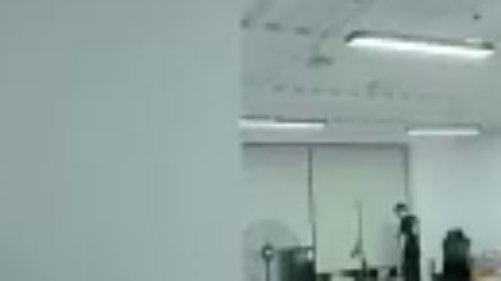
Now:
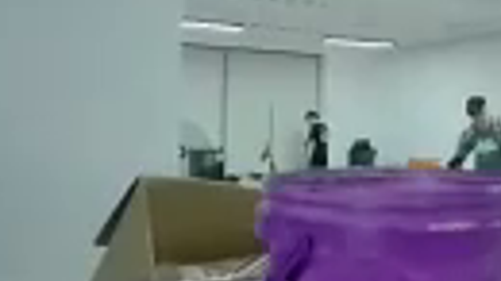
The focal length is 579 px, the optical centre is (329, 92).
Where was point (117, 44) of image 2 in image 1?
[176, 161]
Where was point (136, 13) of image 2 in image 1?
[194, 128]
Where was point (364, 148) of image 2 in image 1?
[457, 237]
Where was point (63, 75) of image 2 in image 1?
[121, 195]
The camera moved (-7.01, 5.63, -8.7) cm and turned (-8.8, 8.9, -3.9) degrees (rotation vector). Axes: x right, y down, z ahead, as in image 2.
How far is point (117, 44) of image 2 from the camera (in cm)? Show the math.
Same point in image 1: (176, 161)
Lens distortion: too large to triangulate
Depth ≈ 162.4 cm
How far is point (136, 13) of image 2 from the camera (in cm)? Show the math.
Same point in image 1: (194, 128)
Lens distortion: too large to triangulate
Depth ≈ 165.8 cm
